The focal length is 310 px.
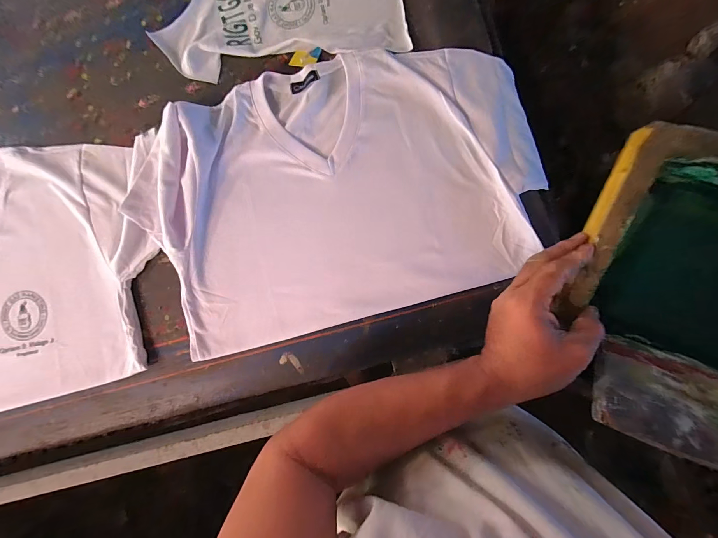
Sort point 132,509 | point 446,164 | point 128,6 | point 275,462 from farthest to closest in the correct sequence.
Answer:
point 132,509 > point 128,6 > point 446,164 > point 275,462

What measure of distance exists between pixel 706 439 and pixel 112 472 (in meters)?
0.729

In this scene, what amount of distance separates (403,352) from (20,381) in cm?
57.9

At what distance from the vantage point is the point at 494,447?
31.8 cm

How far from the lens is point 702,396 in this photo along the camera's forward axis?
28.7 centimetres

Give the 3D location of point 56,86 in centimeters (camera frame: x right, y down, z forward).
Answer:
(-48.7, -29.3, 49.3)

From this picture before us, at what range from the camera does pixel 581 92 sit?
52.27 inches

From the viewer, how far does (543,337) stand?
0.894ft

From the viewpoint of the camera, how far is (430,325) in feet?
1.428

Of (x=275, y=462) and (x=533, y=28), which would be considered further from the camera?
(x=533, y=28)

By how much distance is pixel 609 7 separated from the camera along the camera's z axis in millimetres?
1155

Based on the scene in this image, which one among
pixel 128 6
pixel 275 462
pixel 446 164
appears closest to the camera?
pixel 275 462

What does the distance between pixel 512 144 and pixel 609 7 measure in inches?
51.35

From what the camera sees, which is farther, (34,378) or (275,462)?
(34,378)

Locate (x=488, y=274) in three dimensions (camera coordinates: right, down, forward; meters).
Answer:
(0.181, 0.007, 0.426)

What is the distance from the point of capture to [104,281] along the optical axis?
0.460 metres

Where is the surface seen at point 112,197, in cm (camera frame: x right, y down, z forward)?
(-37.6, -10.9, 46.8)

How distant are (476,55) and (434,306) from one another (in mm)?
374

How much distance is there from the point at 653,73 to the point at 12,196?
1937 mm

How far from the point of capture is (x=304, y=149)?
1.481 feet

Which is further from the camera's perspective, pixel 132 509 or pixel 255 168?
pixel 132 509

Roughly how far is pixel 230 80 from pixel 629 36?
4.854 feet

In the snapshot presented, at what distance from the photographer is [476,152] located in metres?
0.434
